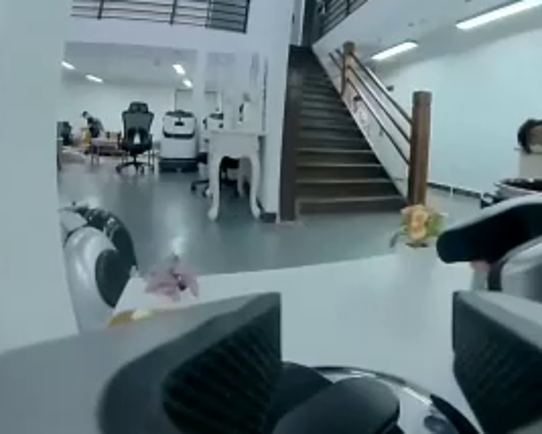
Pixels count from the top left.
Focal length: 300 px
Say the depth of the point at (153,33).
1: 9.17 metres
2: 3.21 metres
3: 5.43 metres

3

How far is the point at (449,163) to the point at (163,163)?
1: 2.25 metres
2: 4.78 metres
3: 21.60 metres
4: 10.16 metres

2

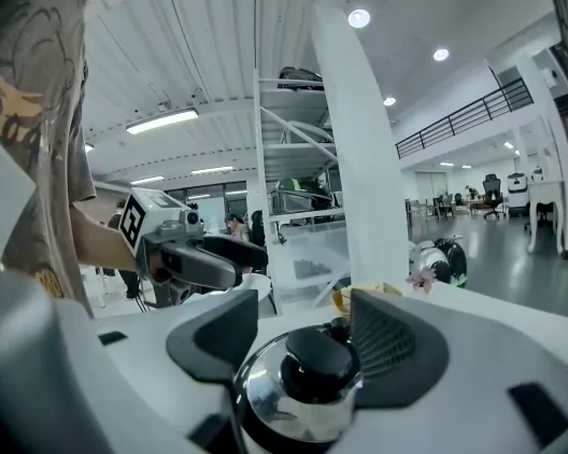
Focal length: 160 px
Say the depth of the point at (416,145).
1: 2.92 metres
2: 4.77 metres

2

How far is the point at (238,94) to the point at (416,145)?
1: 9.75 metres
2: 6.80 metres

2

